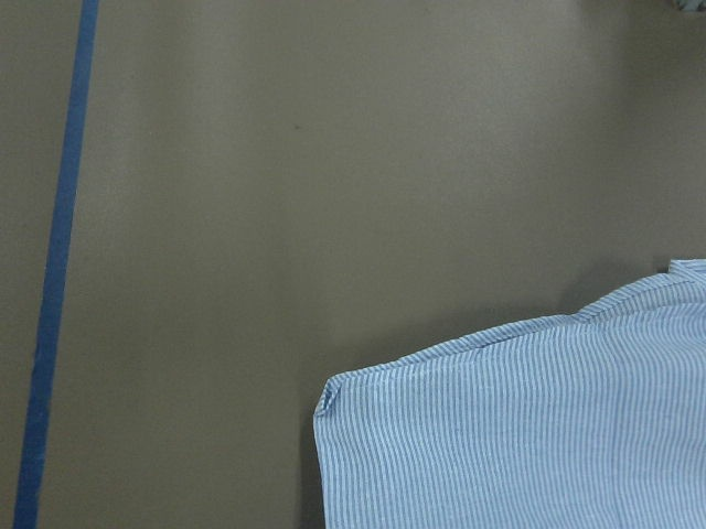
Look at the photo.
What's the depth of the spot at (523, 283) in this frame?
26.9 cm

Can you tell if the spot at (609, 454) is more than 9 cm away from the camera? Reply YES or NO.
YES

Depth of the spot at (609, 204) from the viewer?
28.7 cm

